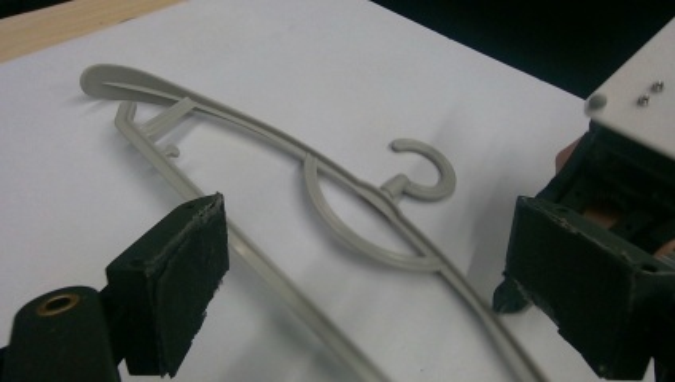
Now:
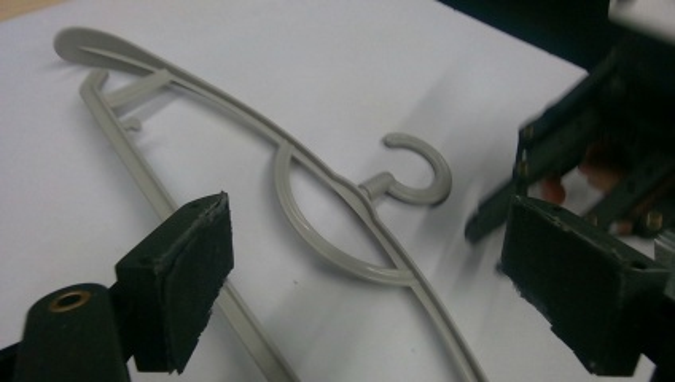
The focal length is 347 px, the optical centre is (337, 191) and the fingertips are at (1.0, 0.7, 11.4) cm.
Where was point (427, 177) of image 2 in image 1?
[434, 175]
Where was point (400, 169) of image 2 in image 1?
[412, 169]
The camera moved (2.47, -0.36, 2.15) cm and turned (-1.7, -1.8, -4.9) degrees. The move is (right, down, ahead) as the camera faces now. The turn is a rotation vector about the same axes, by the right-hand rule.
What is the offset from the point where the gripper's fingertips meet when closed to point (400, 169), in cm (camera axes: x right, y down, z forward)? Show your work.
Match in image 1: (412, 169)
Lens distortion: small
With the camera's turn undone = (412, 169) rotated by (1.7, 1.8, 4.9) degrees = (426, 165)
Parallax in x = 426 − 400 = 26 px
Pixels from centre = 426 − 337 = 89 px
Depth = (focal length × move right − pixels from centre × move ahead) ÷ parallax = (347 × 2.47 − 89 × 2.15) ÷ 26 = (857.09 − 191.35) ÷ 26 = 665.74 ÷ 26 = 25.6 cm
Right of the camera = (x − centre x) × depth ÷ focal length = (400 − 337) × 25.6 ÷ 347 = 4.6 cm
Down from the camera = (y − centre y) × depth ÷ focal length = (169 − 191) × 25.6 ÷ 347 = -1.6 cm
From the fingertips = (right, down, depth) − fingertips = (4.6, -1.6, 25.6) − (1.0, 0.7, 11.4) = (3.6, -2.3, 14.2) cm
Between the fingers? no
